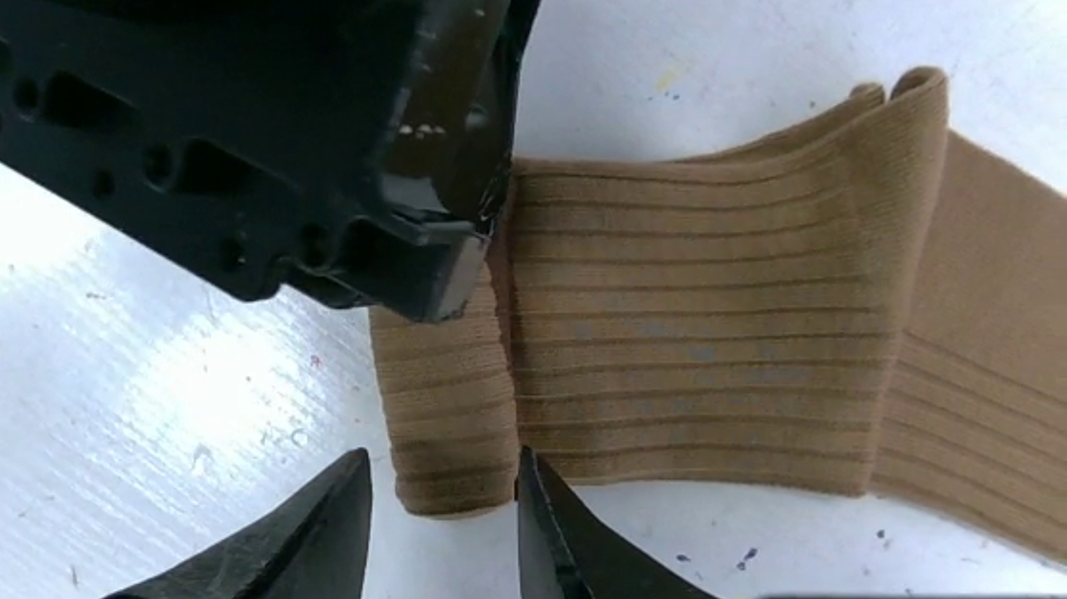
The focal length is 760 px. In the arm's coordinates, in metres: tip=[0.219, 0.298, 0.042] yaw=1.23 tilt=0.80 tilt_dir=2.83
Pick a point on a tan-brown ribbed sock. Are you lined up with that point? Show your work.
Tan-brown ribbed sock: at (714, 325)
Going straight down, the gripper lands at: (446, 461)
Gap right in the image: about 0.061 m
Gap up in the image: about 0.029 m
Image right, in the arm's axes = (cos(yaw), sin(yaw)) = (cos(1.23), sin(1.23)) = (0.334, 0.942)
Image up, in the arm's axes = (-sin(yaw), cos(yaw)) = (-0.942, 0.334)
Move = gap right * image right + gap up * image up = 0.061 * (0.334, 0.942) + 0.029 * (-0.942, 0.334) = (-0.007, 0.067) m
Goal = tip + move = (0.219, 0.298) + (-0.007, 0.067) = (0.212, 0.365) m
Distance to move = sqrt((-0.007)^2 + 0.067^2) = 0.067 m
Lined up (within 0.02 m)? 0.067 >= 0.02, so no
